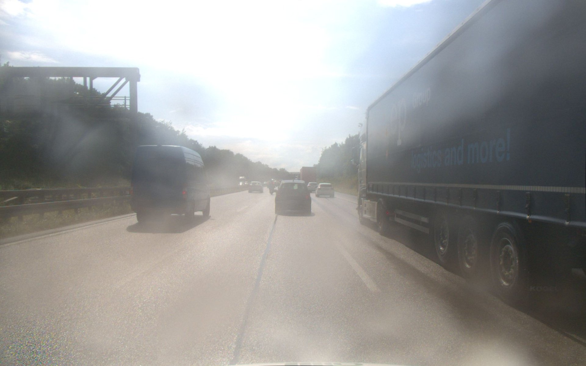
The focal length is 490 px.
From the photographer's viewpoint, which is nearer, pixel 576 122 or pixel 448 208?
pixel 576 122

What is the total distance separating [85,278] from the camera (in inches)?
302

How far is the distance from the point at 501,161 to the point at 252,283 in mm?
3940

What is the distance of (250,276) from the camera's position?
8156 mm

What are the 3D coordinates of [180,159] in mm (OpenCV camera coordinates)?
(-3849, -661, 16155)

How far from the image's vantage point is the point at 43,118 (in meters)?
29.2

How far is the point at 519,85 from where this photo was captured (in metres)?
6.07

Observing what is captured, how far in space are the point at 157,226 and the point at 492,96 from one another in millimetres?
12610

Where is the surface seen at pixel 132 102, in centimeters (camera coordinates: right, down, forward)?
(-989, -445, 2956)

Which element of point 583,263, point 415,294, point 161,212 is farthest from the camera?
point 161,212

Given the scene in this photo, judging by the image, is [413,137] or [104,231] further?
[104,231]

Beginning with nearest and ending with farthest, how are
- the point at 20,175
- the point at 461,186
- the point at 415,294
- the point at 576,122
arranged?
1. the point at 576,122
2. the point at 415,294
3. the point at 461,186
4. the point at 20,175

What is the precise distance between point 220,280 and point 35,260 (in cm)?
417

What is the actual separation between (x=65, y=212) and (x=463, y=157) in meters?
15.5

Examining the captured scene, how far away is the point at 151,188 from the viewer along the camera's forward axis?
15.9 m

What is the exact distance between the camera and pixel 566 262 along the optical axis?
17.3 feet

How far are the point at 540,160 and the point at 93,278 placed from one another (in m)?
6.55

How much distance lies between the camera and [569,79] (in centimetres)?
496

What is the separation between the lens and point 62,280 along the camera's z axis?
749 centimetres

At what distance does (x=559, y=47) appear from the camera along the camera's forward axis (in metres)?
5.20

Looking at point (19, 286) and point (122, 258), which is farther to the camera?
point (122, 258)

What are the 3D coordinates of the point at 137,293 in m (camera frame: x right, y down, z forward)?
(-2.20, 1.49, 6.76)

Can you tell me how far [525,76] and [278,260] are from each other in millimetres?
5738
